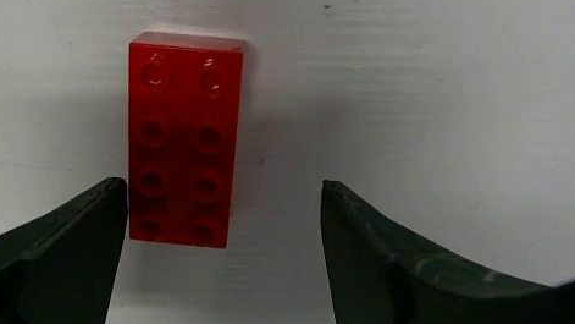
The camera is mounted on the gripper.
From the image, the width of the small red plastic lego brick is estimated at 30 millimetres.
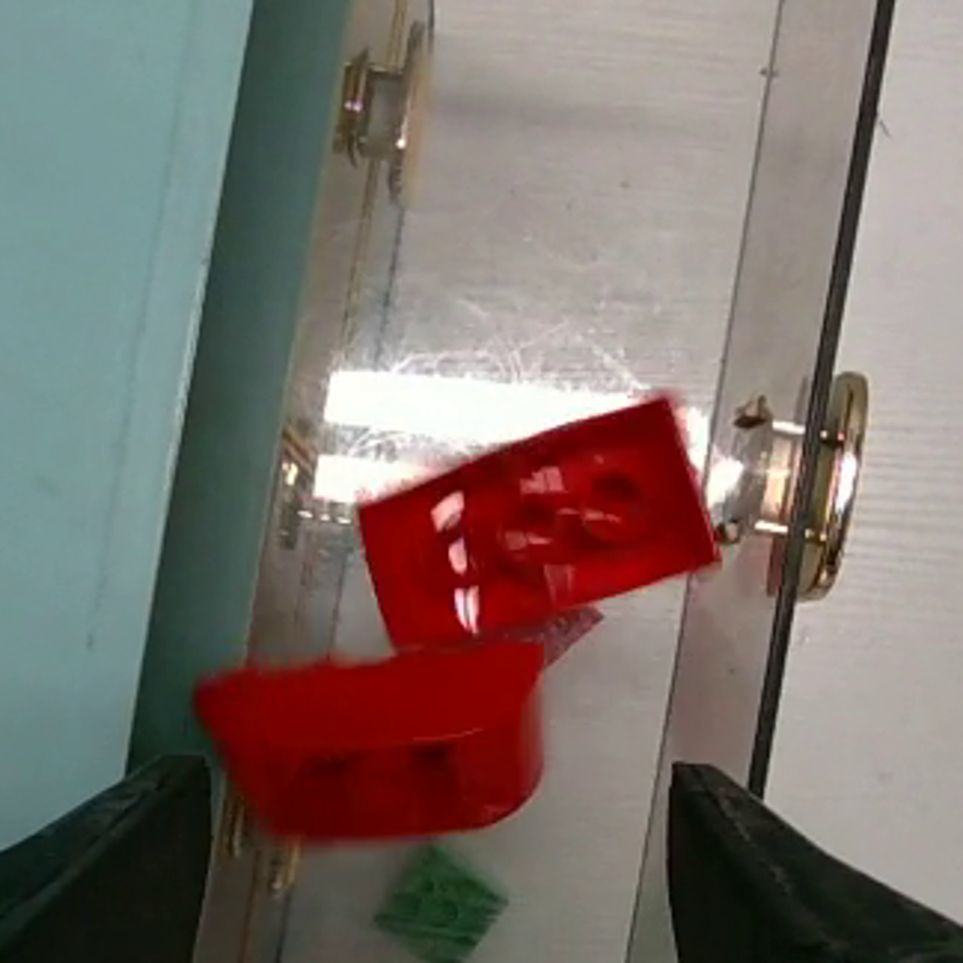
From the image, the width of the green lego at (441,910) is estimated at 35 millimetres.
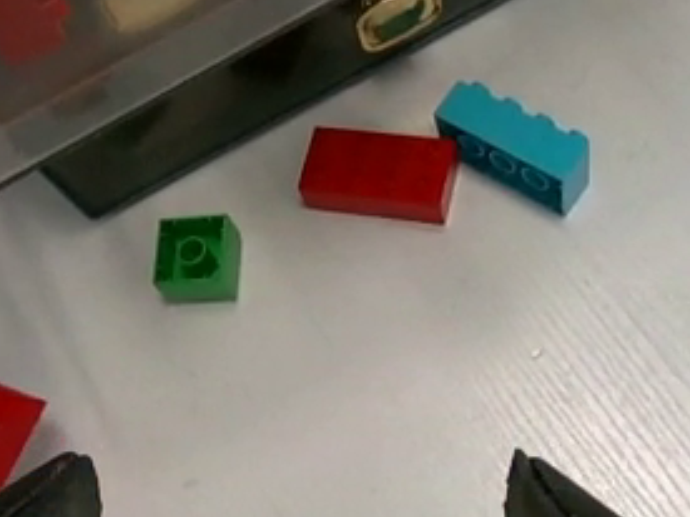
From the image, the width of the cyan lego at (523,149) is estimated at 29 millimetres.
